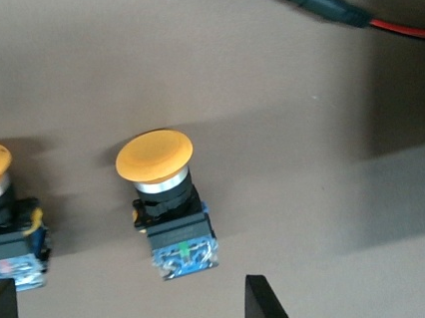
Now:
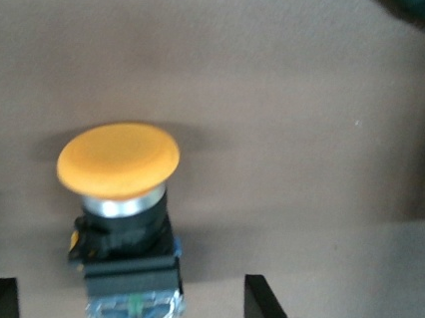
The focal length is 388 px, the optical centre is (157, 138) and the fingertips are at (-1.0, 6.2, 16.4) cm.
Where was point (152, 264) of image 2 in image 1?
[190, 220]
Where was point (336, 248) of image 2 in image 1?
[324, 188]
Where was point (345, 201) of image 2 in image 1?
[321, 153]
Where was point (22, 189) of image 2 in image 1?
[94, 188]
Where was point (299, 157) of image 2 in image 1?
[279, 128]
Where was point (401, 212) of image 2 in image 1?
[366, 153]
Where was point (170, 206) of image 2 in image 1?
[194, 179]
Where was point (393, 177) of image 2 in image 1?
[352, 129]
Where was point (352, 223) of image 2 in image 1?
[331, 168]
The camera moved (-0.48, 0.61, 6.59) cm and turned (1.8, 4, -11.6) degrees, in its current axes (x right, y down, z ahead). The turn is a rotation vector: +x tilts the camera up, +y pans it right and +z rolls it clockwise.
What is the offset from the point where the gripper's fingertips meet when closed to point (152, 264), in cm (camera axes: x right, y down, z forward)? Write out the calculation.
In image 1: (190, 220)
Lens distortion: small
With the camera's turn undone = (190, 220) rotated by (-1.8, -4, 11.6) degrees = (145, 235)
Disparity in y = 235 - 264 = -29 px
Pixels from centre = 235 - 138 = 97 px
Depth = (focal length * move down - pixels from centre * move ahead) / disparity = (388 * 0.61 - 97 * 6.59) / (-29) = (236.68 - 639.23) / (-29) = -402.55 / (-29) = 13.9 cm
Right of the camera = (x - centre x) * depth / focal length = (152 - 157) * 13.9 / 388 = -0.2 cm
Down from the camera = (y - centre y) * depth / focal length = (264 - 138) * 13.9 / 388 = 4.5 cm
Offset = (right, down, depth) - fingertips = (-0.2, 4.5, 13.9) - (-1.0, 6.2, 16.4) = (0.8, -1.7, -2.5) cm
Between the fingers? no
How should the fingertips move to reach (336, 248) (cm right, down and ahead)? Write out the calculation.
In image 1: (324, 188)
Lens distortion: small
With the camera's turn undone = (324, 188) rotated by (-1.8, -4, 11.6) degrees = (280, 228)
Disparity in x = 280 - 336 = -56 px
Pixels from centre = 280 - 157 = 123 px
Depth = (focal length * move right - pixels from centre * move ahead) / disparity = (388 * (-0.48) - 123 * 6.59) / (-56) = (-186.24 - 810.57) / (-56) = -996.81 / (-56) = 17.8 cm
Right of the camera = (x - centre x) * depth / focal length = (336 - 157) * 17.8 / 388 = 8.2 cm
Down from the camera = (y - centre y) * depth / focal length = (248 - 138) * 17.8 / 388 = 5.0 cm
Offset = (right, down, depth) - fingertips = (8.2, 5.0, 17.8) - (-1.0, 6.2, 16.4) = (9.2, -1.2, 1.4) cm
Between the fingers? no
